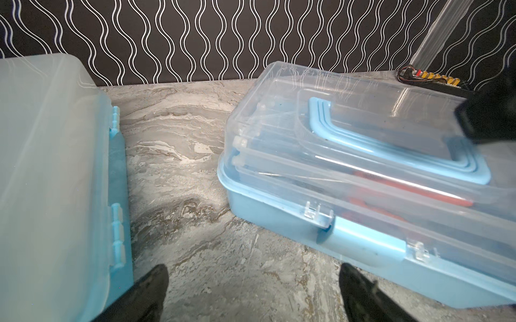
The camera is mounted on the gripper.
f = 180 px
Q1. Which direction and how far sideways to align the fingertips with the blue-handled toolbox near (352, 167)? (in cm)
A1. 7.8 to the right

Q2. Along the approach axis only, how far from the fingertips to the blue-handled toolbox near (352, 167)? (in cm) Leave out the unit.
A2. 6.2

